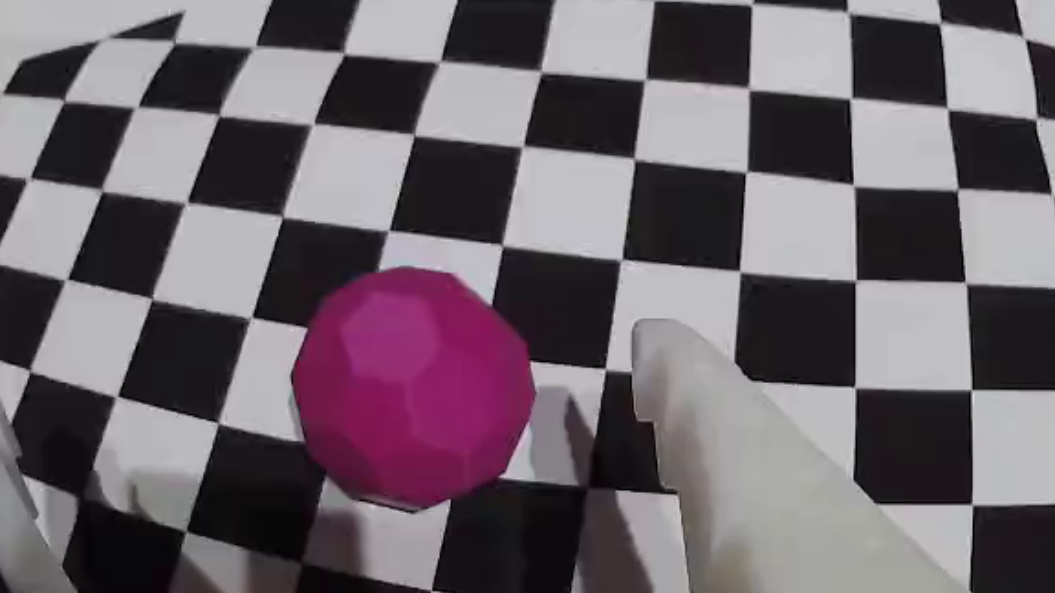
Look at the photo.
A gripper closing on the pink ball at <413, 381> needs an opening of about 3.2 centimeters.
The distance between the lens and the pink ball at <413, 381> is 12.3 centimeters.
